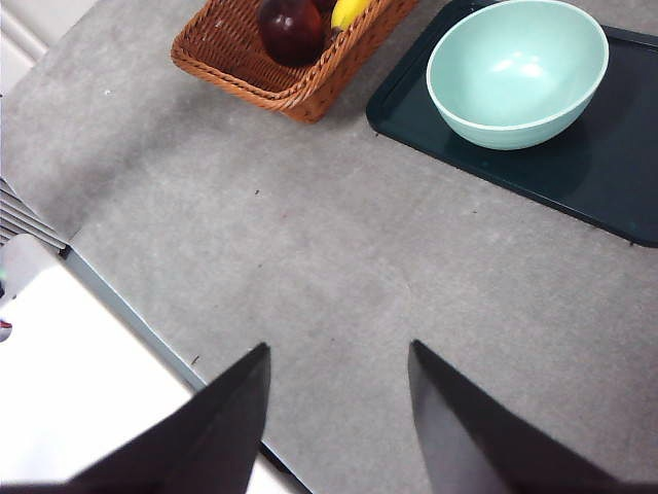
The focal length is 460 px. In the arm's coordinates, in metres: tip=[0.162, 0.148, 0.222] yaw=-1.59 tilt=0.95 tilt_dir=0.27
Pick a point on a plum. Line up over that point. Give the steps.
Plum: at (291, 30)
Going straight down, the gripper lands at: (455, 450)
Offset right in the picture ≈ -0.100 m
Offset up in the picture ≈ 0.356 m
Picture right, in the arm's axes = (cos(yaw), sin(yaw)) = (cos(-1.59), sin(-1.59)) = (-0.019, -1.000)
Picture up, in the arm's axes = (-sin(yaw), cos(yaw)) = (1.000, -0.019)
Move = offset right · picture right + offset up · picture up = -0.100 · (-0.019, -1.000) + 0.356 · (1.000, -0.019) = (0.358, 0.093) m
New position = tip + move = (0.162, 0.148) + (0.358, 0.093) = (0.520, 0.241) m
Length of the move = √(0.358² + 0.093²) = 0.370 m
Lined up to begin with (within 0.02 m)? 0.370 ≥ 0.02, so no
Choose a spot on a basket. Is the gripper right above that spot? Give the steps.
Basket: at (248, 71)
Going straight down, the gripper lands at: (455, 450)
Offset right in the picture ≈ -0.172 m
Offset up in the picture ≈ 0.377 m
Picture right, in the arm's axes = (cos(yaw), sin(yaw)) = (cos(-1.59), sin(-1.59)) = (-0.019, -1.000)
Picture up, in the arm's axes = (-sin(yaw), cos(yaw)) = (1.000, -0.019)
Move = offset right · picture right + offset up · picture up = -0.172 · (-0.019, -1.000) + 0.377 · (1.000, -0.019) = (0.380, 0.165) m
New position = tip + move = (0.162, 0.148) + (0.380, 0.165) = (0.542, 0.313) m
Length of the move = √(0.380² + 0.165²) = 0.414 m
Lined up (within 0.02 m)? 0.414 ≥ 0.02, so no
